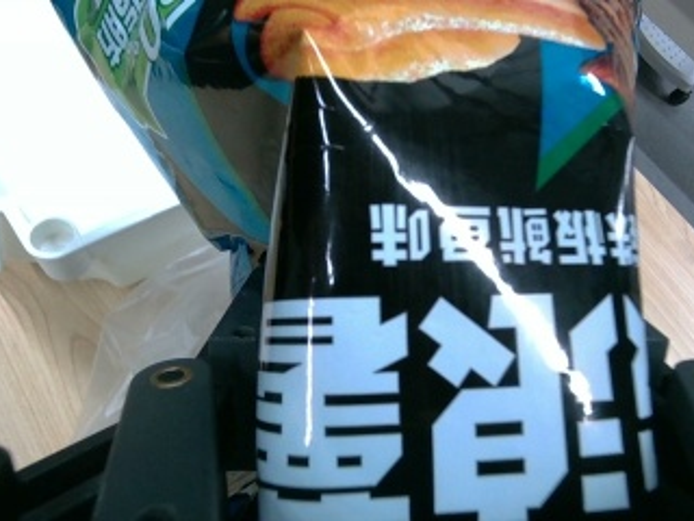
Input: In three-dimensional space, how far apart are point (580, 298) and point (172, 389)?
Output: My estimate is 5.9 cm.
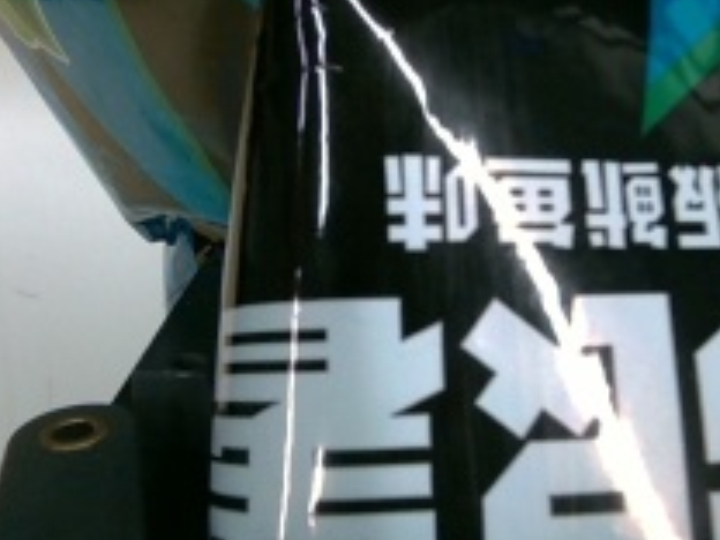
Input: In three-dimensional space, how far apart are point (673, 292) and point (437, 105)?
Output: My estimate is 2.5 cm.
